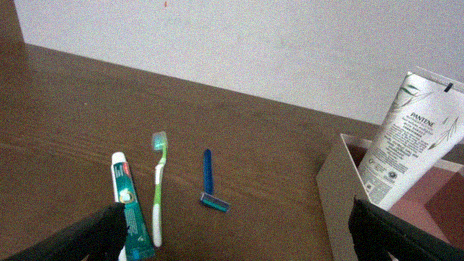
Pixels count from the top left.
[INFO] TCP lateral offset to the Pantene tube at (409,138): right 18 cm
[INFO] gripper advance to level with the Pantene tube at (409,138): 14 cm
